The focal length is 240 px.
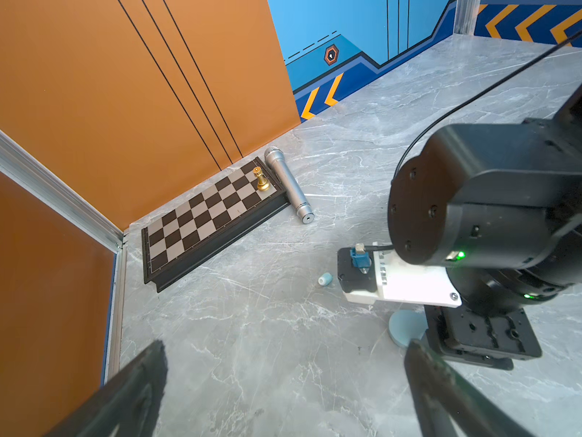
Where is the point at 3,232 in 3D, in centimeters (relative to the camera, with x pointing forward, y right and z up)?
(41.0, -49.6, -2.2)

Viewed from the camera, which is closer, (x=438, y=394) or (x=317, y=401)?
(x=438, y=394)

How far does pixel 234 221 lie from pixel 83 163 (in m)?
0.40

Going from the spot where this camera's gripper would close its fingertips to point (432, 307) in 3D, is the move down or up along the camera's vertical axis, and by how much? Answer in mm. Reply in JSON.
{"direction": "down", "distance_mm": 22}

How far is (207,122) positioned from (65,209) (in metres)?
0.38

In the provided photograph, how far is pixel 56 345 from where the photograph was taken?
404 millimetres

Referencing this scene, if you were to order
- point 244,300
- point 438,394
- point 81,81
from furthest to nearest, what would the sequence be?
point 81,81, point 244,300, point 438,394

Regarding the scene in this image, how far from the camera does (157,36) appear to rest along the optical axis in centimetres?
48.7

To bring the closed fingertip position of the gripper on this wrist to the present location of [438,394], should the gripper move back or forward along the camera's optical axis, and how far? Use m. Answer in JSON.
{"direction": "back", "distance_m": 0.018}

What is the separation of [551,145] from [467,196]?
0.05 meters

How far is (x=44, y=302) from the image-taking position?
418 mm

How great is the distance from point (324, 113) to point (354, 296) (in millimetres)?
596

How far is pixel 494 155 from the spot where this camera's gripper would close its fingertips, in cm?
11.7

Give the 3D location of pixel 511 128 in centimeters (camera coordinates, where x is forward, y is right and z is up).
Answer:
(12.0, 10.7, 4.1)

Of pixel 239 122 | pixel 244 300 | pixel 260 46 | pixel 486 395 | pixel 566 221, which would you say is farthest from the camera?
pixel 239 122

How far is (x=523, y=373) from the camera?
26.4cm

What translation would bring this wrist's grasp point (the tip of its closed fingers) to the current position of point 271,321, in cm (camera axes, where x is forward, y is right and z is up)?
(28.3, -2.8, -9.8)

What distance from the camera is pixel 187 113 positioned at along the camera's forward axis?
59.0cm

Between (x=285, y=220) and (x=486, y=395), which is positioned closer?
(x=486, y=395)

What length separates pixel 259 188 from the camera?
0.51m

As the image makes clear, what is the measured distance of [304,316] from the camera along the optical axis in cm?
36.9

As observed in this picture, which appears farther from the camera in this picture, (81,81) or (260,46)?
(260,46)

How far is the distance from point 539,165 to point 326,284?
30.4 cm

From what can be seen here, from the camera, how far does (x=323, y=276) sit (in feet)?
1.25

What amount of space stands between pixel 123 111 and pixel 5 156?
22.7 centimetres

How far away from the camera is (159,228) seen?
1.776ft

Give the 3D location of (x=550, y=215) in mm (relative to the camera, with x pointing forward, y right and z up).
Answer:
(118, 123, 1)
